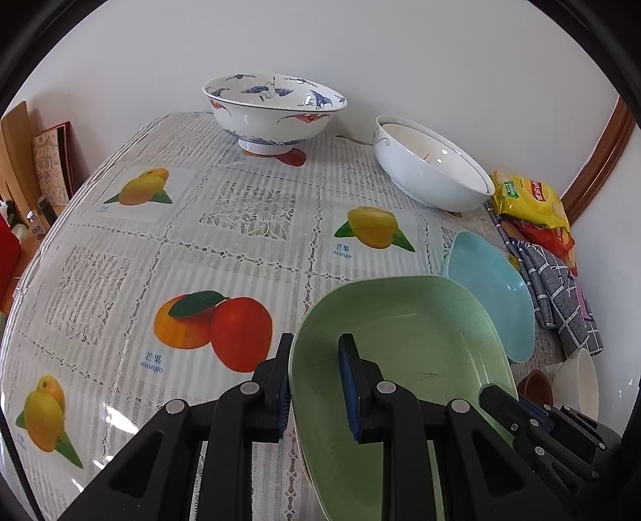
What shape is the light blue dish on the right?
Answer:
Rectangular with rounded corners
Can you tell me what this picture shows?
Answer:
Black gripper jaws reach over a green dish on a table with a fruit-print cover, with bowls, a blue dish, snack packets and a checked cloth nearby.
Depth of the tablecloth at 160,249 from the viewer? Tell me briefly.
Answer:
Roughly 17.0 cm.
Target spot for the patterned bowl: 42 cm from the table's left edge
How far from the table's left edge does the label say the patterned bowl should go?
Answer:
42 cm
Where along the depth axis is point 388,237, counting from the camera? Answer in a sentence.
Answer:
I'd estimate 23.3 cm.
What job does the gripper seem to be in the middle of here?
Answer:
It seems to be handling or arranging dishes on a table.
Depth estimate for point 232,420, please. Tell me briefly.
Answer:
About 6.0 cm from the camera.
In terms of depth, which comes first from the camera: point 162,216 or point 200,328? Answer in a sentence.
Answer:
That's point 200,328.
